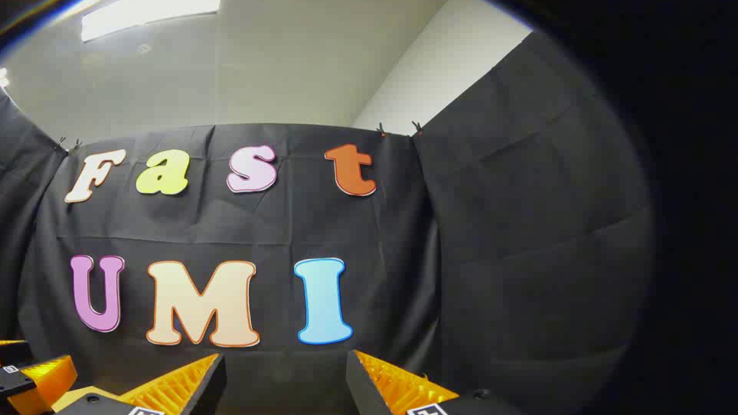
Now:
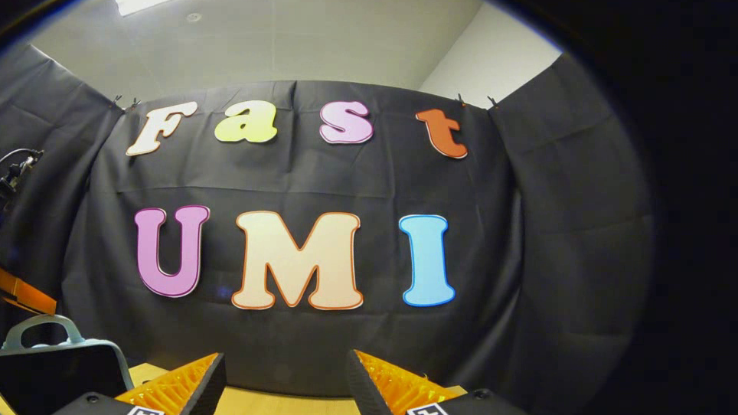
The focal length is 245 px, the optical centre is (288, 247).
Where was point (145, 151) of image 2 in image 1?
[80, 199]
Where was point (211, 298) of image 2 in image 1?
[133, 334]
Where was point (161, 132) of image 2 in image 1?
[94, 181]
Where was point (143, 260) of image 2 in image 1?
[78, 300]
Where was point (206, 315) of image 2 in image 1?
[130, 347]
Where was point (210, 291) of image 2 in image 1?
[131, 328]
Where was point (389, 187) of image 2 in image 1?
[286, 234]
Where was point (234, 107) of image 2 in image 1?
[155, 157]
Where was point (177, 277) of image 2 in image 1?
[105, 316]
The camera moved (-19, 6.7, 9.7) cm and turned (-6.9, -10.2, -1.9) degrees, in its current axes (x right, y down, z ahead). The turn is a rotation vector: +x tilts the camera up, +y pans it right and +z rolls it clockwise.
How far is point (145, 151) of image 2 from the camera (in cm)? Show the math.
In image 1: (80, 199)
Lens distortion: too large to triangulate
Depth ≈ 82.0 cm
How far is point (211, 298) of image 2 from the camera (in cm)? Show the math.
In image 1: (133, 334)
Lens distortion: too large to triangulate
Depth ≈ 69.9 cm
